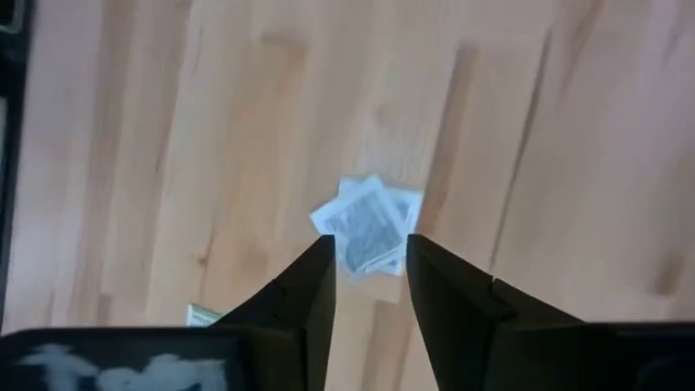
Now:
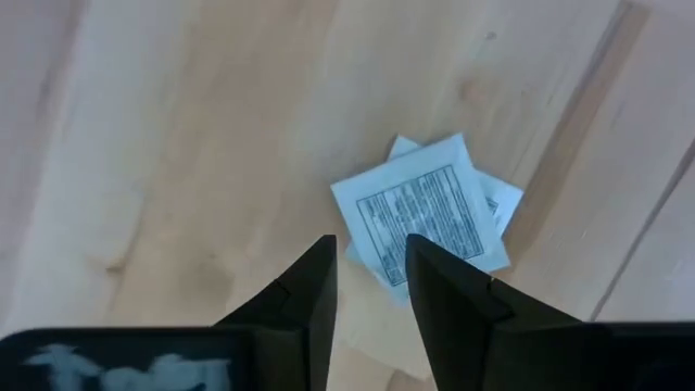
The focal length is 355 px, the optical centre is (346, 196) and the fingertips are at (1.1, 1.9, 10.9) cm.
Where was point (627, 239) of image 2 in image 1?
[497, 212]
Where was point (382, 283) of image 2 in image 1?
[346, 270]
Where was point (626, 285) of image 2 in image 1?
[504, 243]
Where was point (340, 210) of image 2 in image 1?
[316, 228]
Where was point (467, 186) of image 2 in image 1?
[385, 203]
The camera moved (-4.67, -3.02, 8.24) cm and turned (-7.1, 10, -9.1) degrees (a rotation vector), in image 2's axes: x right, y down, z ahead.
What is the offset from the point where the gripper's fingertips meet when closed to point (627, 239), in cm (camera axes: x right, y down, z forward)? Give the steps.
In image 1: (497, 212)
Lens distortion: small
With the camera's turn undone = (497, 212) rotated by (7.1, -10, 9.1) degrees = (428, 186)
Disparity in x = 428 - 627 = -199 px
Pixels from centre = 428 - 346 = 82 px
Depth = (focal length × move right - pixels from centre × move ahead) / disparity = (355 × (-4.67) - 82 × 8.24) / (-199) = (-1657.85 - 675.68) / (-199) = -2333.53 / (-199) = 11.7 cm
Right of the camera ≈ 9.4 cm
Down from the camera ≈ 1.5 cm
Offset = (right, down, depth) - fingertips = (9.4, 1.5, 11.7) - (1.1, 1.9, 10.9) = (8.3, -0.4, 0.8) cm
Between the fingers? no
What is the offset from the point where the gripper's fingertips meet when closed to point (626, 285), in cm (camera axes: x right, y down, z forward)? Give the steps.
In image 1: (504, 243)
Lens distortion: small
With the camera's turn undone = (504, 243) rotated by (7.1, -10, 9.1) degrees = (428, 215)
Disparity in x = 428 - 626 = -198 px
Pixels from centre = 428 - 346 = 82 px
Depth = (focal length × move right - pixels from centre × move ahead) / disparity = (355 × (-4.67) - 82 × 8.24) / (-198) = (-1657.85 - 675.68) / (-198) = -2333.53 / (-198) = 11.8 cm
Right of the camera ≈ 9.5 cm
Down from the camera ≈ 3.0 cm
Offset = (right, down, depth) - fingertips = (9.5, 3.0, 11.8) - (1.1, 1.9, 10.9) = (8.4, 1.1, 0.9) cm
Between the fingers? no
